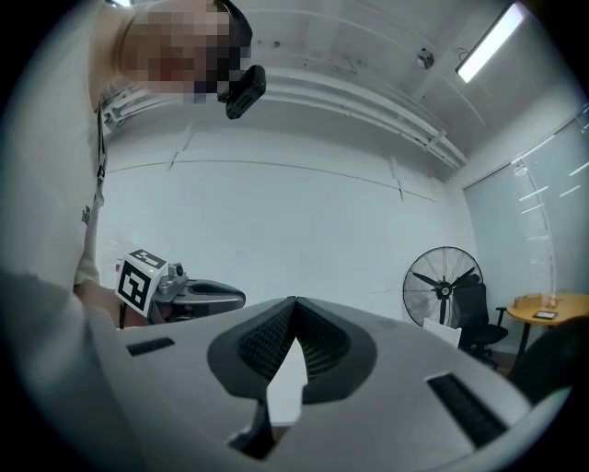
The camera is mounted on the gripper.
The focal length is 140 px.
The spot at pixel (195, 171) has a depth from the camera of one hundred ten centimetres.
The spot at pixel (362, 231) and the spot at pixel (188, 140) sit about two hundred twelve centimetres from each other.
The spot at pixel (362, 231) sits one hundred twenty centimetres from the camera.
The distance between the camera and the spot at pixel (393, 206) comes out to one hundred thirty-five centimetres.
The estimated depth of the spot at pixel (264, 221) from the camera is one hundred nine centimetres.
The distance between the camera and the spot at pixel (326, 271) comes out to one hundred seven centimetres.
